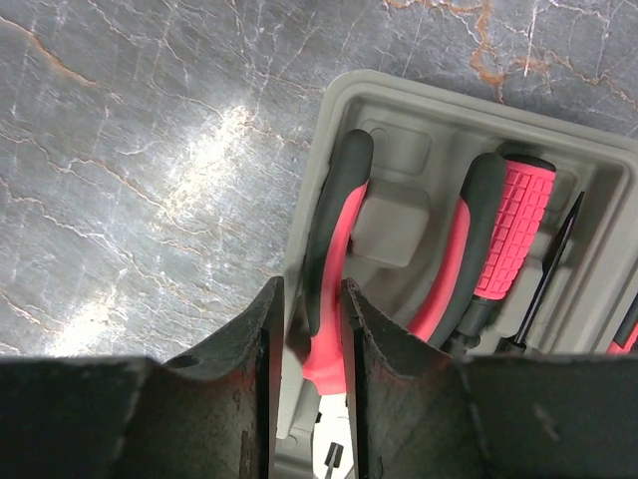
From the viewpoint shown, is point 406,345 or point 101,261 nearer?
point 406,345

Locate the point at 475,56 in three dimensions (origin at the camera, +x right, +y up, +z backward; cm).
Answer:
(6.3, 7.3, -15.4)

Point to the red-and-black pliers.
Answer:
[339, 210]

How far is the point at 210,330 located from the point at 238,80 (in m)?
0.118

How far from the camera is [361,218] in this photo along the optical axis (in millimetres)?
154

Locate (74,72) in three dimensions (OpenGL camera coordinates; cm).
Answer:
(-10.5, 7.3, -16.7)

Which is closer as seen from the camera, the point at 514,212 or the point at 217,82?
the point at 514,212

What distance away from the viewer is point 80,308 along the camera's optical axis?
19.8cm

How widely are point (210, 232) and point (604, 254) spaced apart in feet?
0.532

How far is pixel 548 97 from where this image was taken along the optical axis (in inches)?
6.11

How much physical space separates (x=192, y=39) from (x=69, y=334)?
0.523 feet

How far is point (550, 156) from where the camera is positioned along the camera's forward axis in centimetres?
15.1

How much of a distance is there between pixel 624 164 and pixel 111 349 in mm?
241

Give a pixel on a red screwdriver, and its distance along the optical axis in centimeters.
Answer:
(508, 214), 14.4 centimeters

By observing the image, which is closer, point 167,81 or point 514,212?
point 514,212

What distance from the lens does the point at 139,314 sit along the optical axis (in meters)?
0.196

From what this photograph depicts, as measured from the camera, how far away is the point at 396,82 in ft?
0.447

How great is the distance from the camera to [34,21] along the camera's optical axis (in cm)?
16.3

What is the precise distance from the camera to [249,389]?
68mm
